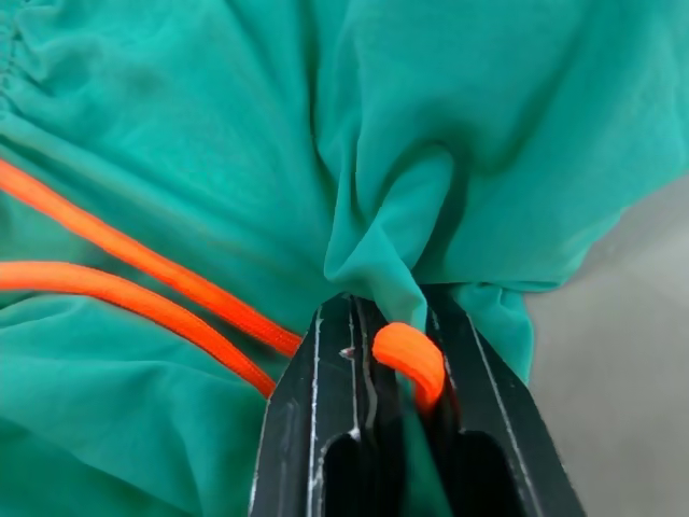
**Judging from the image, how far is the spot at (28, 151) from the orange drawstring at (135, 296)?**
4.9 centimetres

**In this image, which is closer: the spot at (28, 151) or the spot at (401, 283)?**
the spot at (401, 283)

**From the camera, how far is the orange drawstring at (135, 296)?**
8.9 centimetres

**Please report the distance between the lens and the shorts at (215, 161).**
9.5 centimetres

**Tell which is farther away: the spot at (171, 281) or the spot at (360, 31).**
the spot at (171, 281)

